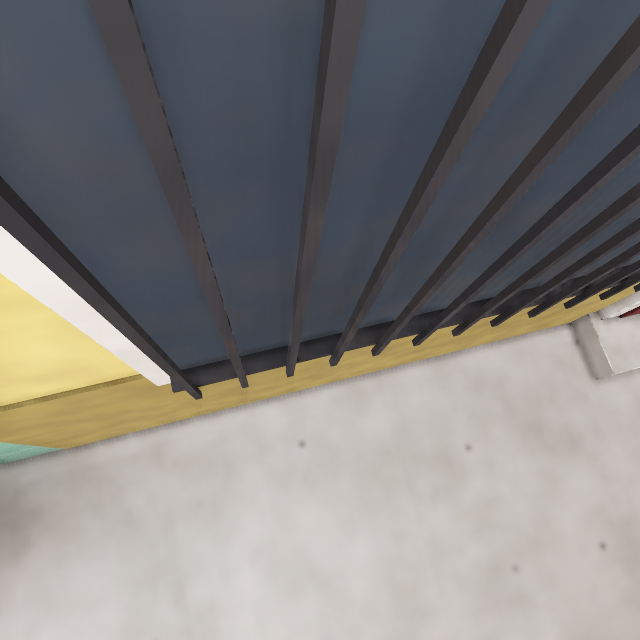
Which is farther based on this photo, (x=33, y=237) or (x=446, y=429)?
(x=446, y=429)

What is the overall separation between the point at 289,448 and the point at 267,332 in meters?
1.274

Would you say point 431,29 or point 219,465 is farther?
point 219,465

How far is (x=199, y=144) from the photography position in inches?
14.82

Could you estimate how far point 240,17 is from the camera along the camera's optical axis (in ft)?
0.926

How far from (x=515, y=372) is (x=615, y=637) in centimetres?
115.8

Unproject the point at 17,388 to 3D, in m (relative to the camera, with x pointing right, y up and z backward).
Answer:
(-0.697, -0.158, -1.084)

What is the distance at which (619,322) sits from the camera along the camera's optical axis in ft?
7.434

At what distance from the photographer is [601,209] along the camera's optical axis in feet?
2.512

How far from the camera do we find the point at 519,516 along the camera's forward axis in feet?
6.842

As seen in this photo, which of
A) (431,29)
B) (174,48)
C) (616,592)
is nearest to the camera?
(174,48)

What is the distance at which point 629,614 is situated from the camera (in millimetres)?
2004

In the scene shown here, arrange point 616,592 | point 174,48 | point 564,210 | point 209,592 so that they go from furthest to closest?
point 616,592
point 209,592
point 564,210
point 174,48

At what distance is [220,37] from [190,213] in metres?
0.124

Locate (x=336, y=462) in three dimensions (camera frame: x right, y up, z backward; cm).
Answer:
(7.3, -63.1, -208.4)

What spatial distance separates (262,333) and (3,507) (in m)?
1.698

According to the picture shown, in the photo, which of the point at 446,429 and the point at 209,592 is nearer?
the point at 209,592

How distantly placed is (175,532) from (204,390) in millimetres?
755

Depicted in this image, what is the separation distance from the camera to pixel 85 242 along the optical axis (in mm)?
465

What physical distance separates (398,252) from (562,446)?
2.057 m

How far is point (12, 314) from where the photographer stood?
726mm

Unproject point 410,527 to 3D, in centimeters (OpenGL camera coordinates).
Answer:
(39.1, -89.6, -203.0)

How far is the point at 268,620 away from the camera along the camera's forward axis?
187.6cm
